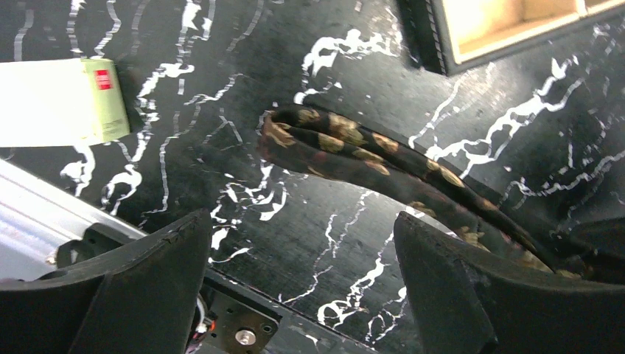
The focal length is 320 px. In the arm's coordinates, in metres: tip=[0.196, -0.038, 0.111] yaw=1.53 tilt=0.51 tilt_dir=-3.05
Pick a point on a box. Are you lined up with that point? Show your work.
Box: pixel (61, 107)
Spot straight below the gripper: (310, 171)
Gap right in the picture ≈ -0.164 m
Gap up in the picture ≈ 0.039 m
Picture right, in the arm's axes = (cos(yaw), sin(yaw)) = (cos(1.53), sin(1.53)) = (0.041, 0.999)
Picture up, in the arm's axes = (-sin(yaw), cos(yaw)) = (-0.999, 0.041)
Move = gap right × picture right + gap up × picture up = -0.164 × (0.041, 0.999) + 0.039 × (-0.999, 0.041) = (-0.046, -0.162) m
Target = tip + move = (0.196, -0.038) + (-0.046, -0.162) = (0.150, -0.200) m
Distance to move = √((-0.046)² + (-0.162)²) = 0.168 m
Lined up (within 0.02 m)? 0.168 ≥ 0.02, so no
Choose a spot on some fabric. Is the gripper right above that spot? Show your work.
Fabric: pixel (407, 173)
Spot straight below the gripper: (310, 171)
Gap right in the picture ≈ 0.066 m
Gap up in the picture ≈ -0.006 m
Picture right, in the arm's axes = (cos(yaw), sin(yaw)) = (cos(1.53), sin(1.53)) = (0.041, 0.999)
Picture up, in the arm's axes = (-sin(yaw), cos(yaw)) = (-0.999, 0.041)
Move = gap right × picture right + gap up × picture up = 0.066 × (0.041, 0.999) + (-0.006) × (-0.999, 0.041) = (0.009, 0.066) m
Target = tip + move = (0.196, -0.038) + (0.009, 0.066) = (0.205, 0.028) m
Distance to move = √(0.009² + 0.066²) = 0.067 m
Lined up (within 0.02 m)? 0.067 ≥ 0.02, so no
